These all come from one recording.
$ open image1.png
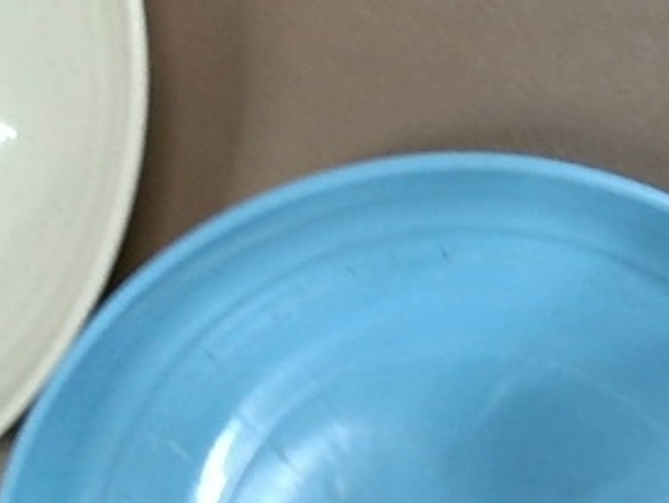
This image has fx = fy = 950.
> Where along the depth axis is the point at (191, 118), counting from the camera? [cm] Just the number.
21.7
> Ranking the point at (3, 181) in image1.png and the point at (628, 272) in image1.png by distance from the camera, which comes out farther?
point at (3, 181) in image1.png
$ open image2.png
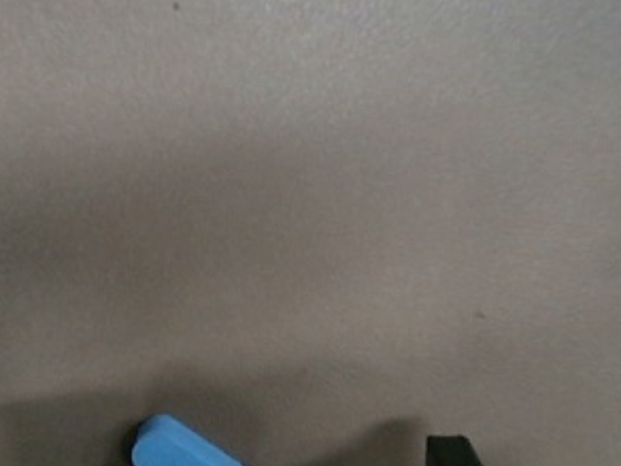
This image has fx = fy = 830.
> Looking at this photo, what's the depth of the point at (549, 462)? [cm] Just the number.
16.9
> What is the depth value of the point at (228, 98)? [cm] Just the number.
14.9
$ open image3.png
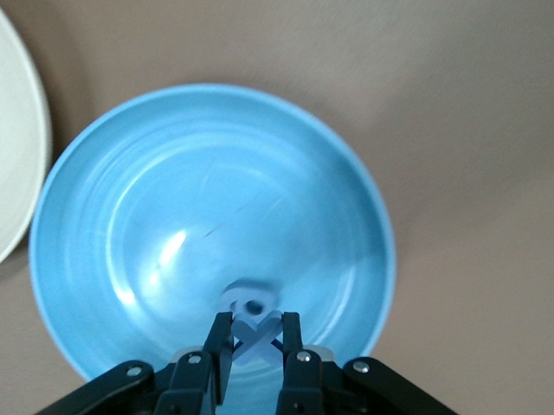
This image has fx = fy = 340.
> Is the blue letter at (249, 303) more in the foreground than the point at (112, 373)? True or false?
False
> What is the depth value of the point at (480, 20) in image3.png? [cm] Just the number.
18.2
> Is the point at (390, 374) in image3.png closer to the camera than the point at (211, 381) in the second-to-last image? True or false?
True
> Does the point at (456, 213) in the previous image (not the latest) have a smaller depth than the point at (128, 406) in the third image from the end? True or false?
True
